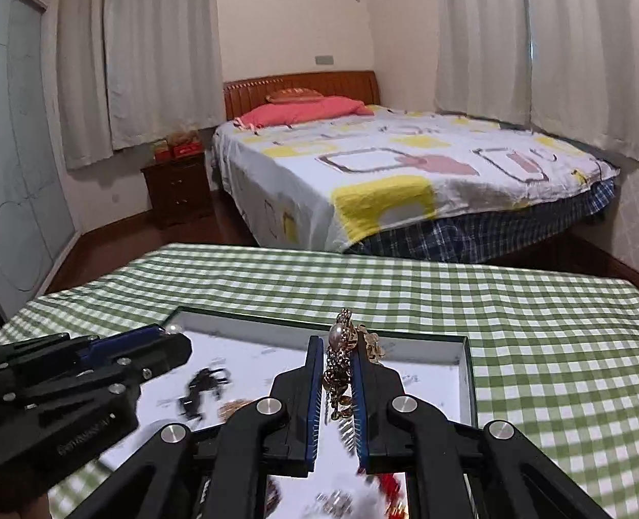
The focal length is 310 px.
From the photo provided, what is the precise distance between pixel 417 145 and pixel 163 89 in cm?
196.3

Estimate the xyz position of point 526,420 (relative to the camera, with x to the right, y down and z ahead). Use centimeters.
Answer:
(18.0, 14.1, 20.3)

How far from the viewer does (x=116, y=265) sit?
1653 millimetres

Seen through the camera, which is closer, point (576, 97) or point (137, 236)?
point (576, 97)

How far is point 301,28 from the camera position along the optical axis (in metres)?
2.137

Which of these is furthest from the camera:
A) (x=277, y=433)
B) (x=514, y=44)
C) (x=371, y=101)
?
(x=371, y=101)

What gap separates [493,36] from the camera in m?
1.215

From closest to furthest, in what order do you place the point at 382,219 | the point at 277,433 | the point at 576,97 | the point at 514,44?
1. the point at 277,433
2. the point at 382,219
3. the point at 576,97
4. the point at 514,44

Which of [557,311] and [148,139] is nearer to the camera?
[557,311]

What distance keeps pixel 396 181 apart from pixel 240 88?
2.101m

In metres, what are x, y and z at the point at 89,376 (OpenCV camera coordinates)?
(-0.099, 0.048, 0.099)

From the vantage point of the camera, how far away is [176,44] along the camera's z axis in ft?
5.685

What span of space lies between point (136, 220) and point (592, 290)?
2.705 meters

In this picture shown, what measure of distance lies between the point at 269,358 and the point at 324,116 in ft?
6.452

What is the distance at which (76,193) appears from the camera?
1.930 m

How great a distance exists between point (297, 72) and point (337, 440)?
2707 mm

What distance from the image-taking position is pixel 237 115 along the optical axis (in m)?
2.197

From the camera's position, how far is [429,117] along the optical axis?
178.2cm

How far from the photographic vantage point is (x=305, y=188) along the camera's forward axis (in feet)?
2.016

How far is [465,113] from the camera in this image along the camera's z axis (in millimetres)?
1692

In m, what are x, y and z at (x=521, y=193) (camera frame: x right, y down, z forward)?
(0.537, -0.180, 0.697)

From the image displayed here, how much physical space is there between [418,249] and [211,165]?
2.083m

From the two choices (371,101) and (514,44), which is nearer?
(514,44)
